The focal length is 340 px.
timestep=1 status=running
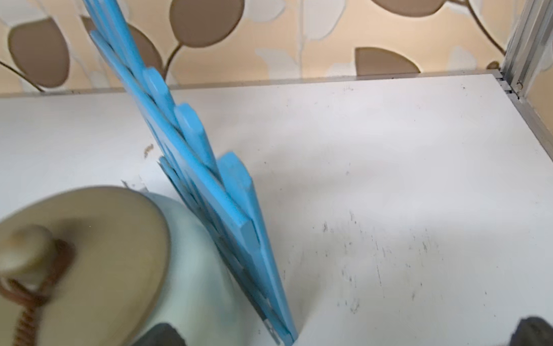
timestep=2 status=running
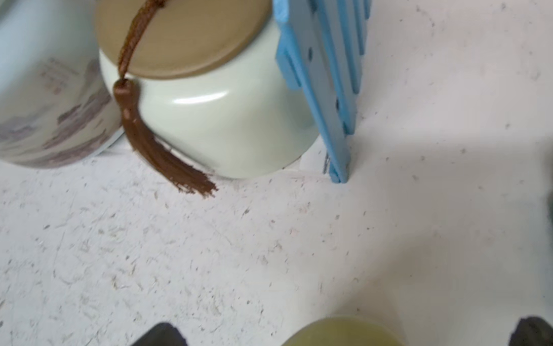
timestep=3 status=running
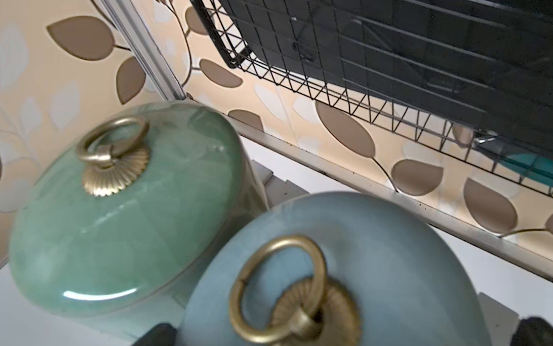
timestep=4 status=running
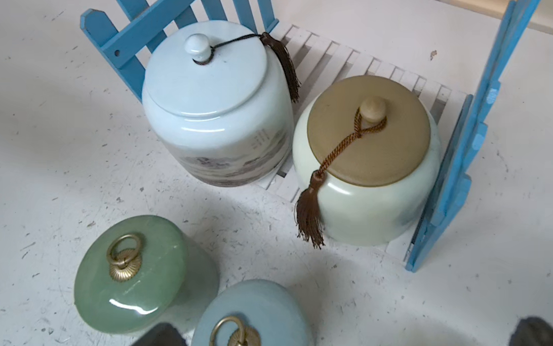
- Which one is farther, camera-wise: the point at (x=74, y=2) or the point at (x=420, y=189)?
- the point at (x=74, y=2)
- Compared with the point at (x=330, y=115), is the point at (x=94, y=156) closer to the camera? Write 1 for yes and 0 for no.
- 0
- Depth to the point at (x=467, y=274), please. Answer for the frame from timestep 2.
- about 21.2cm
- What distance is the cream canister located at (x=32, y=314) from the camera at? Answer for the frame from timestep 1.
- about 15.9cm
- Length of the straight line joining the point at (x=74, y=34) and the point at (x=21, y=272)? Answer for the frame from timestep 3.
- about 58.7cm
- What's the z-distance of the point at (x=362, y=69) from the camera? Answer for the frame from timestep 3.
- about 15.1cm
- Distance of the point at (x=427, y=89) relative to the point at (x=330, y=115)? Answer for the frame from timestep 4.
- about 22.1cm
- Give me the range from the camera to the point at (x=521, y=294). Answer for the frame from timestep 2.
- about 19.9cm
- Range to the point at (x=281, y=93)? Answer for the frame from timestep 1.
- about 44.4cm
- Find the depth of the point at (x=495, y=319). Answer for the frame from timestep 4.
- about 29.3cm
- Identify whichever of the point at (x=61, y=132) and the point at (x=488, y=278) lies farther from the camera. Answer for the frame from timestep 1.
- the point at (x=61, y=132)
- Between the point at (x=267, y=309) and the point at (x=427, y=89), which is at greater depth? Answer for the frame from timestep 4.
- the point at (x=427, y=89)
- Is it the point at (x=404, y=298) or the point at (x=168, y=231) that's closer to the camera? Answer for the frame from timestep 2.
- the point at (x=404, y=298)
